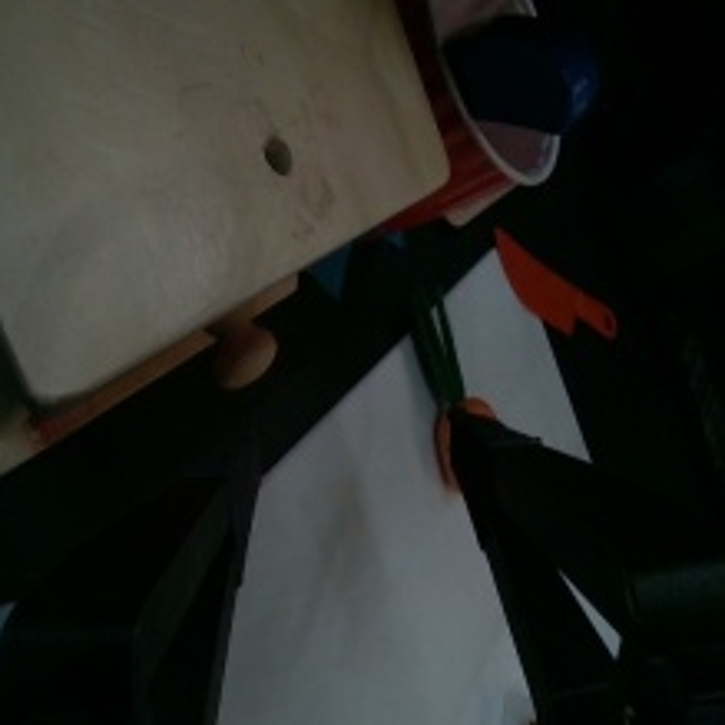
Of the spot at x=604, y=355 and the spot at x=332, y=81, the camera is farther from the spot at x=604, y=355.
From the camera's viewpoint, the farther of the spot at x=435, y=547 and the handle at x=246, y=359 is the spot at x=435, y=547.
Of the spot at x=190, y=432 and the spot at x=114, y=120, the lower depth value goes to the spot at x=114, y=120.
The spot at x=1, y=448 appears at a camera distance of 17 cm.
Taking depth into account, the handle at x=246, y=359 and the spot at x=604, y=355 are 41 cm apart.
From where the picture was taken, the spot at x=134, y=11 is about 11 cm away.
